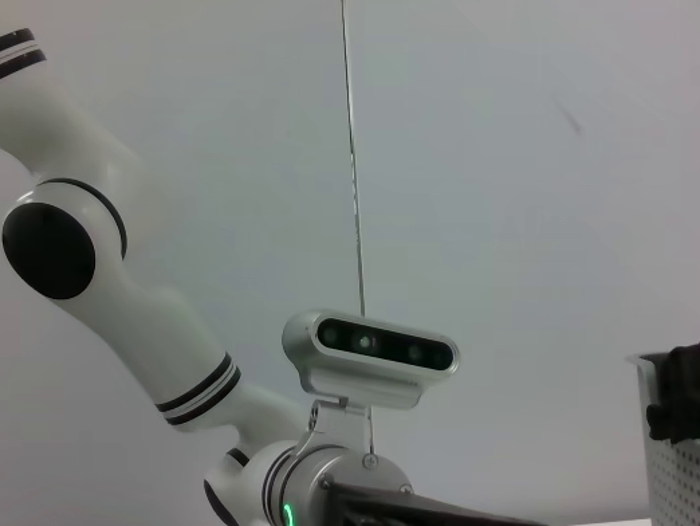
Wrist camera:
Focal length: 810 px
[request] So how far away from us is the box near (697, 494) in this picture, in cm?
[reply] roughly 50.7 centimetres
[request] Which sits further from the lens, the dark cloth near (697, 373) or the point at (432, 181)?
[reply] the point at (432, 181)
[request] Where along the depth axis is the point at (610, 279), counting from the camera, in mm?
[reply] roughly 850 millimetres
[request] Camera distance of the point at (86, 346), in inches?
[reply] roughly 31.2 inches
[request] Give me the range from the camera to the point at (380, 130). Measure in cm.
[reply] roughly 81.6 centimetres
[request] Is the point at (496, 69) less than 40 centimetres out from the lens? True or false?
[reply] false
